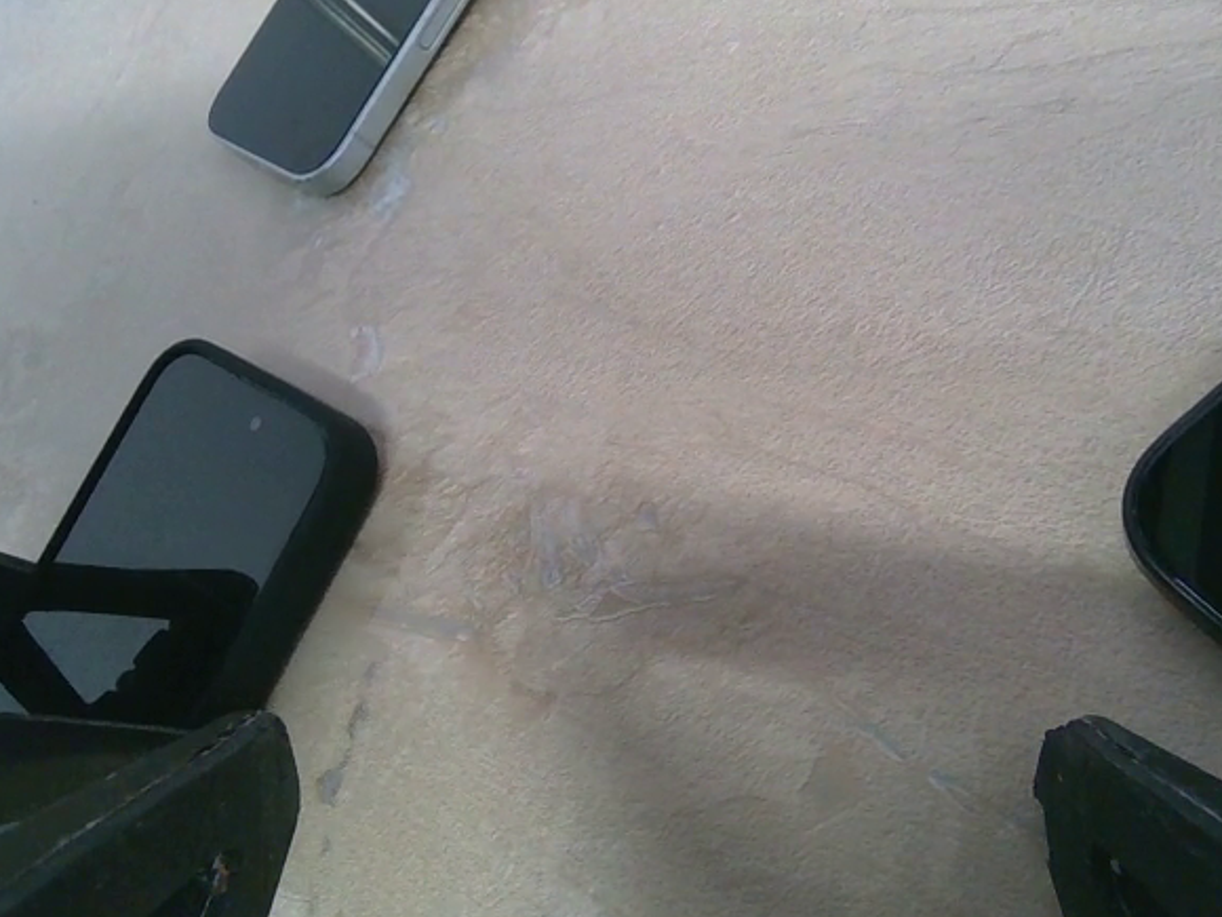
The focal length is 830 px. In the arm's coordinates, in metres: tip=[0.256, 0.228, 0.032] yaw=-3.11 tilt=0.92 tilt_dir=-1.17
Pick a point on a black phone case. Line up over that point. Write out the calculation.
Black phone case: at (1191, 599)
Where the gripper would land: (734, 774)
Offset right in the image ≈ 0.059 m
Offset up in the image ≈ 0.018 m
Image right, in the arm's axes = (cos(yaw), sin(yaw)) = (cos(-3.11), sin(-3.11)) = (-1.000, -0.032)
Image up, in the arm's axes = (-sin(yaw), cos(yaw)) = (0.032, -1.000)
Move = offset right × image right + offset up × image up = 0.059 × (-1.000, -0.032) + 0.018 × (0.032, -1.000) = (-0.058, -0.020) m
Target = tip + move = (0.256, 0.228) + (-0.058, -0.020) = (0.198, 0.208) m
Distance to move = √((-0.058)² + (-0.020)²) = 0.061 m
Lined up before the move (within 0.02 m)? 0.061 ≥ 0.02, so no
